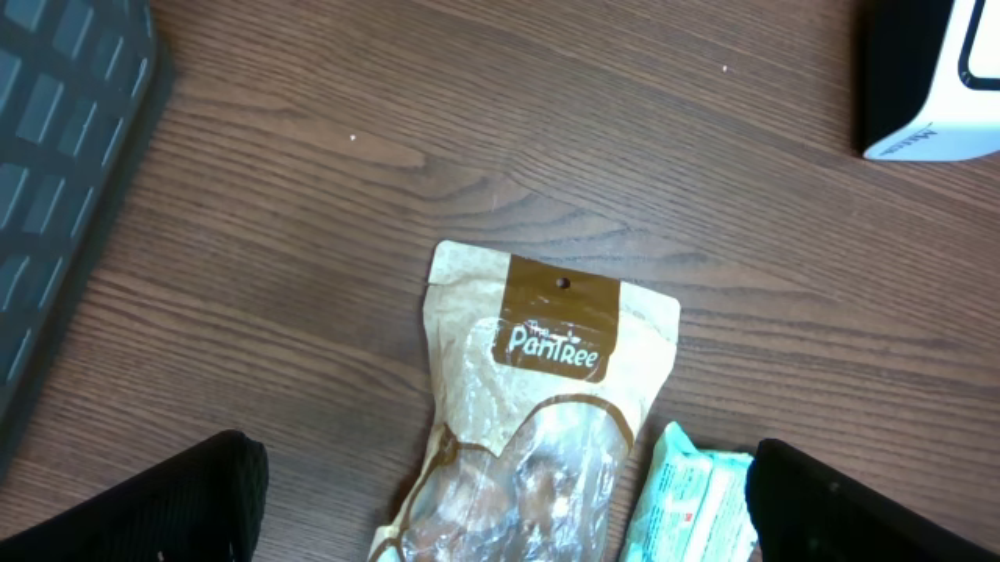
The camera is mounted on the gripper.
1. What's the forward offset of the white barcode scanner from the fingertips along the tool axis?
23.5 centimeters
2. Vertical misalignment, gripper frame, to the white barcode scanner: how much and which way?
6.6 centimeters up
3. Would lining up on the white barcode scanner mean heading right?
Yes
